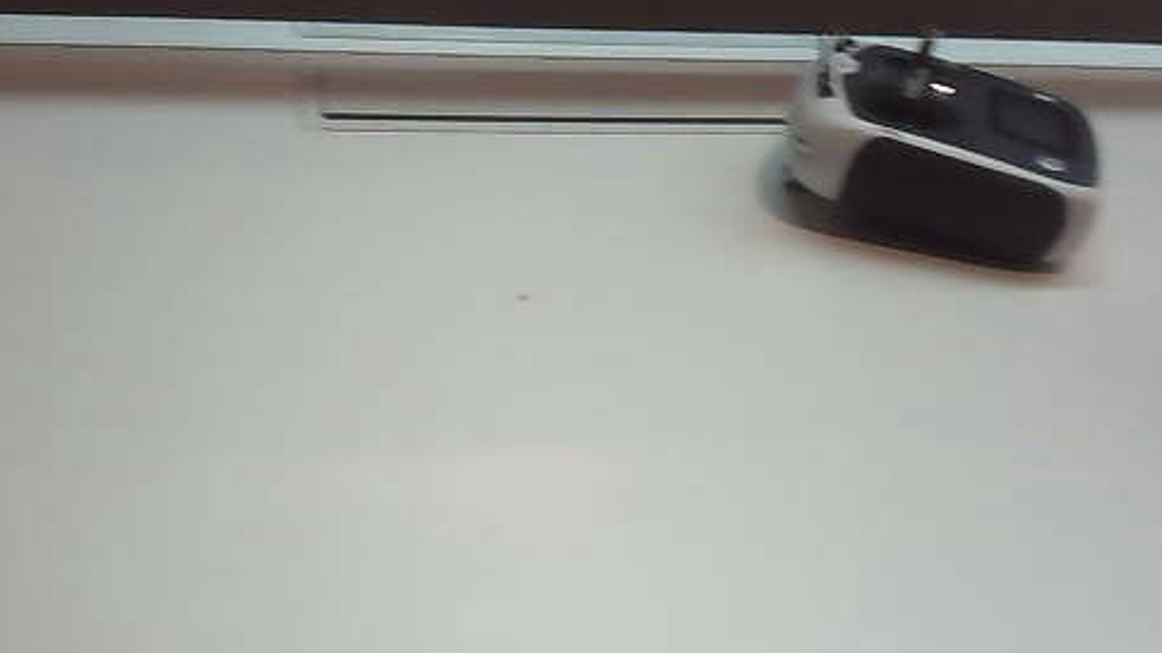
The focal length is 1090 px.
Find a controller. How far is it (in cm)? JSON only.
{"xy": [937, 150], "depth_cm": 50.6}
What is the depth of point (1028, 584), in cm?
33.3
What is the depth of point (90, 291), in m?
0.443
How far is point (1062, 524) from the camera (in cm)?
35.9
